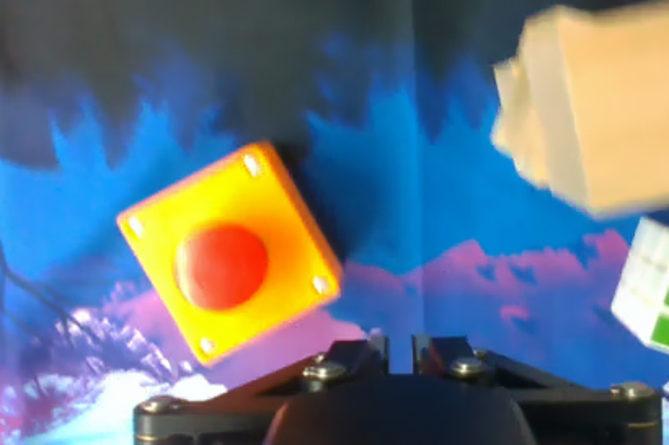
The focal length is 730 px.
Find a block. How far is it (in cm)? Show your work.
Location: (222, 235)
Opposite edges: (192, 176), (273, 329)
Size in the image = √((273 − 192)² + (329 − 176)²) = 173 px
Physical size ≈ 7.9 cm
Depth = focal length × physical size / size in the image = 730 × 7.9 / 173 = 33.3 cm
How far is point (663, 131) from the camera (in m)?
0.222
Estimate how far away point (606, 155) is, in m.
0.223
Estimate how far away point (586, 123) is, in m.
0.222
